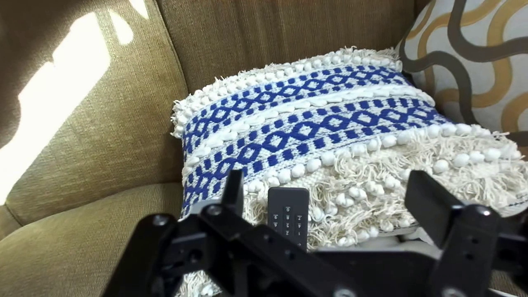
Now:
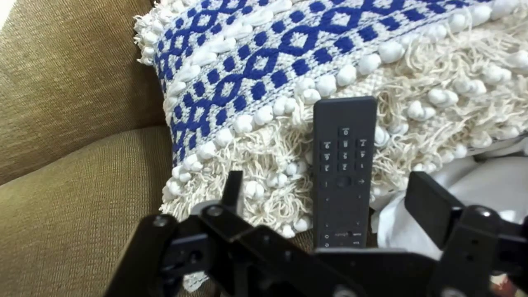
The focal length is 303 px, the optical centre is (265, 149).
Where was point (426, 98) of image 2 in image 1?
[348, 192]
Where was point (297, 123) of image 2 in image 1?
[260, 199]
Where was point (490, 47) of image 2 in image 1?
[391, 163]
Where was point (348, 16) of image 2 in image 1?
[310, 129]
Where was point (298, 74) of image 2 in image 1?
[270, 165]
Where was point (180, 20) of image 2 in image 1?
[205, 110]
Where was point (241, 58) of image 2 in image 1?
[238, 147]
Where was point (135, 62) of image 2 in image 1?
[169, 133]
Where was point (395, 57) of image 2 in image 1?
[330, 162]
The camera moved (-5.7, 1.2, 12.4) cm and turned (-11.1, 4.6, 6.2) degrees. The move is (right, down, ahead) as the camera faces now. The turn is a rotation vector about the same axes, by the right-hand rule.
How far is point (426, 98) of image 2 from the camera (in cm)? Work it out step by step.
Same point in image 1: (348, 192)
Lens distortion: small
With the camera's turn undone = (348, 192) rotated by (11.1, -4.6, -6.2) degrees = (323, 125)
Parallax in x = 323 - 426 = -103 px
Pixels from centre = 323 - 265 = 58 px
Depth = (focal length · move right - pixels from centre · move ahead) / parallax = (303 · (-5.7) - 58 · 12.4) / (-103) = (-1727.1 - 719.2) / (-103) = -2446.3 / (-103) = 23.8 cm
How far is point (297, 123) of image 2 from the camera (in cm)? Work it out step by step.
Same point in image 1: (260, 199)
Lens distortion: small
With the camera's turn undone = (260, 199) rotated by (11.1, -4.6, -6.2) degrees = (238, 142)
Parallax in x = 238 - 297 = -59 px
Pixels from centre = 238 - 265 = -27 px
Depth = (focal length · move right - pixels from centre · move ahead) / parallax = (303 · (-5.7) - (-27) · 12.4) / (-59) = (-1727.1 - (-334.8)) / (-59) = -1392.3 / (-59) = 23.6 cm
